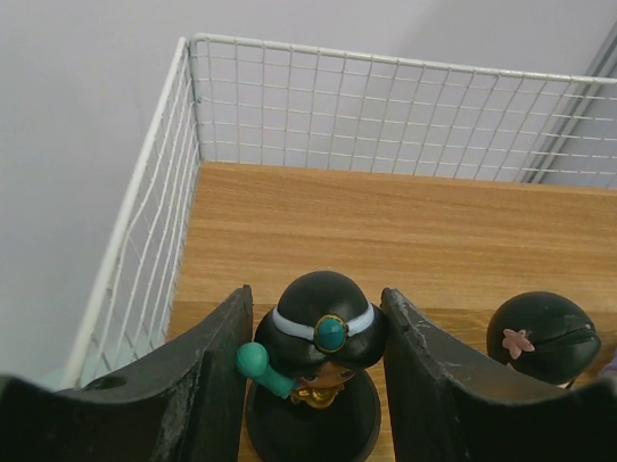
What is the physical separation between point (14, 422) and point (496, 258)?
22.6 centimetres

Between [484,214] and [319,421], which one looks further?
[484,214]

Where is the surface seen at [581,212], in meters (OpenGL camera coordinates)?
(0.164, 0.011, -0.261)

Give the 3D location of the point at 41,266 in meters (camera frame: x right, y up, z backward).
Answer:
(-0.270, -0.036, -0.454)

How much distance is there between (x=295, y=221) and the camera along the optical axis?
9.08 inches

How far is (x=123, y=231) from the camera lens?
0.420 ft

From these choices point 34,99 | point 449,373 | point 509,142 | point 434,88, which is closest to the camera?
point 449,373

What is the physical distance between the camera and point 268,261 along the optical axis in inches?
8.29

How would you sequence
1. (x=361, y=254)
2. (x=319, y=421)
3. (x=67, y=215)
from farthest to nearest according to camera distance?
(x=67, y=215)
(x=361, y=254)
(x=319, y=421)

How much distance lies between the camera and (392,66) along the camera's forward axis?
20.19 inches

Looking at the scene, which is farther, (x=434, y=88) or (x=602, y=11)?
(x=602, y=11)

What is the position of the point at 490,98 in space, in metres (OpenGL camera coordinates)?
(0.270, 0.197, -0.657)

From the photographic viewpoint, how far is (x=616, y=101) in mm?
737

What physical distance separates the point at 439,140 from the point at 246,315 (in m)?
0.598

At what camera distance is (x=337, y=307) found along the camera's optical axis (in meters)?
0.112

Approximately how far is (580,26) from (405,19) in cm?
35.0

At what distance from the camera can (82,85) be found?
1.184ft

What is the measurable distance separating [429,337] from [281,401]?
70mm

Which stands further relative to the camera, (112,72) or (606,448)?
(112,72)

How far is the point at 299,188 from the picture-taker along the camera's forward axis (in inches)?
9.80

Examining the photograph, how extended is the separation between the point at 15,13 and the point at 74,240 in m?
0.218

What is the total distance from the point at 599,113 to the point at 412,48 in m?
0.469

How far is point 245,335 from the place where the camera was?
125mm
